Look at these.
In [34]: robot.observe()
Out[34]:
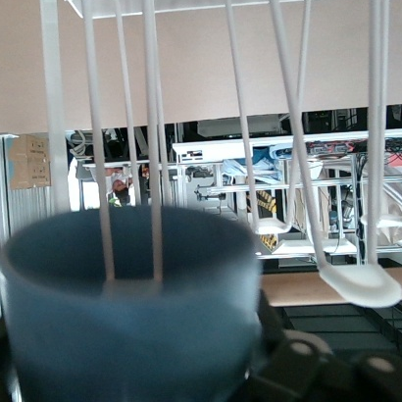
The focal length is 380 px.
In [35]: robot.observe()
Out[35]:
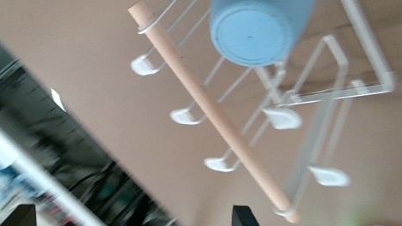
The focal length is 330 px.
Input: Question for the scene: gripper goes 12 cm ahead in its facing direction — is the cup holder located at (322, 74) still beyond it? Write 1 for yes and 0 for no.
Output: 1
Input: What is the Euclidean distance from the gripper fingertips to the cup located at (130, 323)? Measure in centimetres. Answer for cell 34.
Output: approx. 8.6 cm
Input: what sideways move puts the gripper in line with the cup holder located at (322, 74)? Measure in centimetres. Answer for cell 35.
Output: right 21.0 cm
